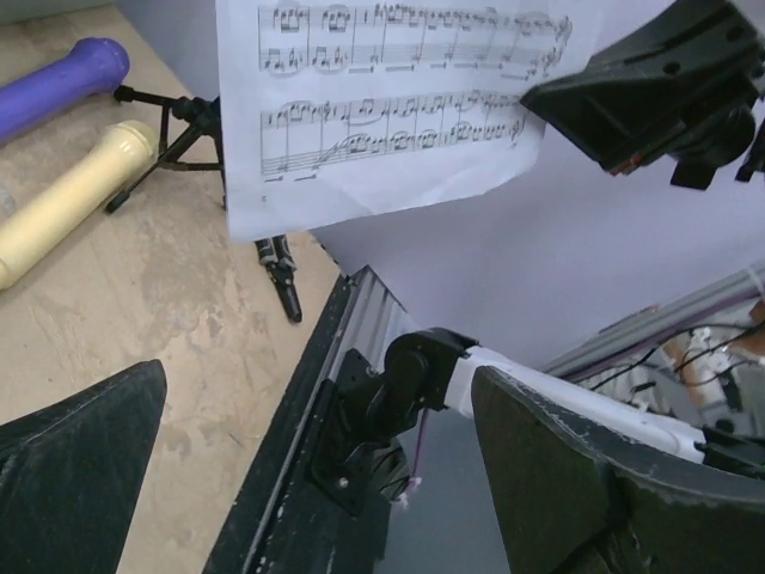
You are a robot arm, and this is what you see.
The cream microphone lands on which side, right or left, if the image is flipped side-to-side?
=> right
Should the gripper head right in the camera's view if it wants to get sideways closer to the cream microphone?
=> no
